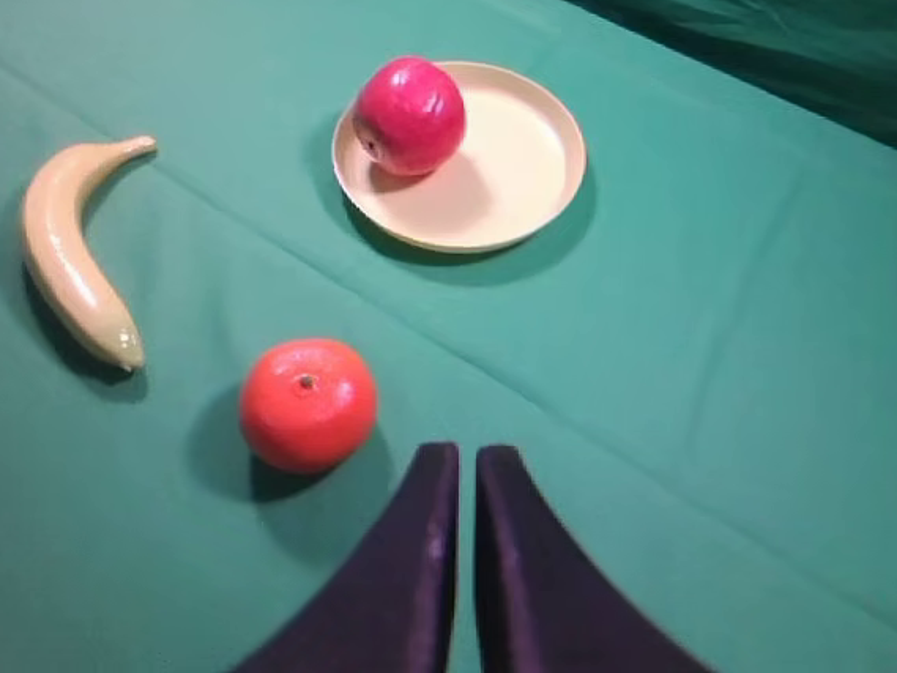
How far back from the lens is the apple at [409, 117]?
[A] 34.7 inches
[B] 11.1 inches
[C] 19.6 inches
C

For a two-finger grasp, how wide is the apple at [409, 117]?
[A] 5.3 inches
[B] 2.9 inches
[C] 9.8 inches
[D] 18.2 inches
B

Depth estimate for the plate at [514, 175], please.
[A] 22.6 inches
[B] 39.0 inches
A

